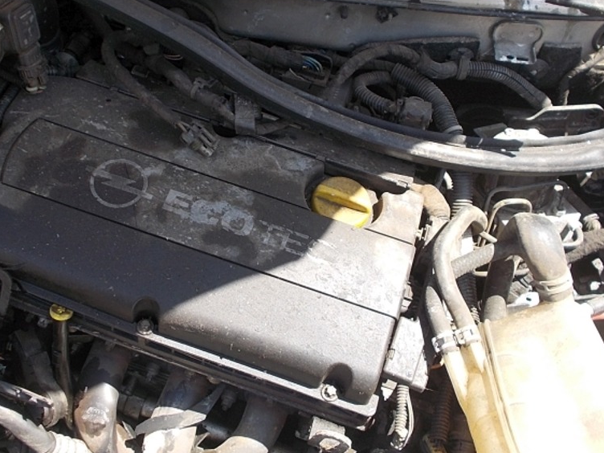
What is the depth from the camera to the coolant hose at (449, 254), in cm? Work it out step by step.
Opposite edges: (470, 204), (457, 329)
True size across the line of sight ≈ 12.4 cm
Size in the image = √((470 - 457)² + (329 - 204)²) = 126 px
Focal length ≈ 730 px
Distance = focal length · true size / size in the image = 730 · 12.4 / 126 = 71.8 cm
